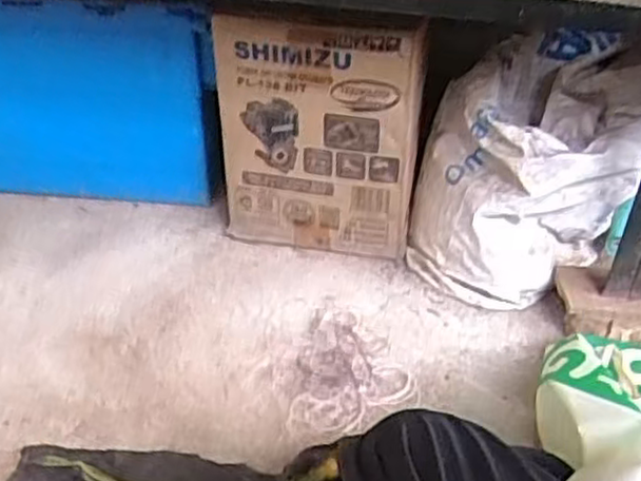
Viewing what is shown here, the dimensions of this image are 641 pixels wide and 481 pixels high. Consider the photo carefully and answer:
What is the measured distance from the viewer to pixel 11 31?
0.940 m

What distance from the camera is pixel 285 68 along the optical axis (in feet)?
2.789

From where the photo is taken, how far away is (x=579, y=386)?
744 mm

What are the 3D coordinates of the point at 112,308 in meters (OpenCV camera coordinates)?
(-0.258, 0.084, 0.950)

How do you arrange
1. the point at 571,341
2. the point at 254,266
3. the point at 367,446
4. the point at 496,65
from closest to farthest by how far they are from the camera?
the point at 367,446
the point at 571,341
the point at 496,65
the point at 254,266

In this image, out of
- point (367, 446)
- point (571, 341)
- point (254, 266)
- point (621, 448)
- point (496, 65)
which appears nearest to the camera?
point (367, 446)

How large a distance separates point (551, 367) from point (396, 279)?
0.237 m

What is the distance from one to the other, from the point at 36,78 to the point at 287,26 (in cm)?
38.5

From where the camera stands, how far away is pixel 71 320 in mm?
936

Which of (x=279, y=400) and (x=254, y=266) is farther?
(x=254, y=266)

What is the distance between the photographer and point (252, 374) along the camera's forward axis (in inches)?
33.76

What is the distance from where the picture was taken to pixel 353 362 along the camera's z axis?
0.857m

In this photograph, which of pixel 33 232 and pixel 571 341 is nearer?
pixel 571 341

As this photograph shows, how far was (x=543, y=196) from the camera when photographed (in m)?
0.847

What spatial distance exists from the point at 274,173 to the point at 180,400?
30.6cm

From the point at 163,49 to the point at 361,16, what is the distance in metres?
0.259

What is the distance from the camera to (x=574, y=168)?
83.4 cm

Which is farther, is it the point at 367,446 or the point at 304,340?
the point at 304,340

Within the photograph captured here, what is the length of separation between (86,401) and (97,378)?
0.035 meters

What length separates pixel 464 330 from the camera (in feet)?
2.950

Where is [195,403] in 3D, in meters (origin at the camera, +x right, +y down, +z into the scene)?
(-0.135, 0.177, 0.829)

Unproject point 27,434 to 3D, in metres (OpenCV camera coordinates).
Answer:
(-0.307, 0.203, 0.804)

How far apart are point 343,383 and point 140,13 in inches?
18.53
